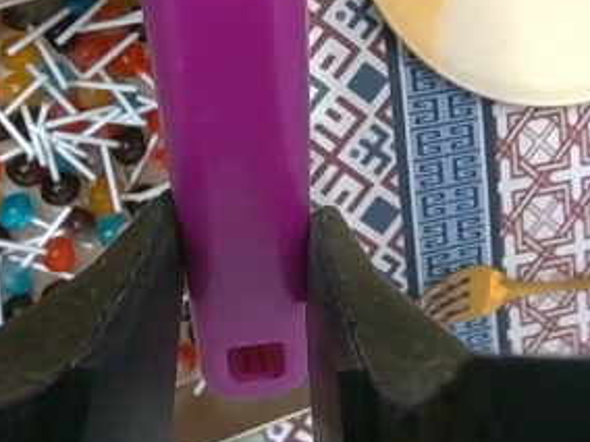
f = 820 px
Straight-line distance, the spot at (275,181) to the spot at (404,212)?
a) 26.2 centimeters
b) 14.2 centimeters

a

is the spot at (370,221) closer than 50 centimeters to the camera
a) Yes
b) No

a

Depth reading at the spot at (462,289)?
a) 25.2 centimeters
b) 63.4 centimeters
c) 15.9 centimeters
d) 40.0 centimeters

d

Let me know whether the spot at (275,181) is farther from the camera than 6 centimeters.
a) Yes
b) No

a

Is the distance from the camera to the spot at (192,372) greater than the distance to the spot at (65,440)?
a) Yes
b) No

a

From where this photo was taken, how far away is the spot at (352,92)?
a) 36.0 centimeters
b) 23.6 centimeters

a

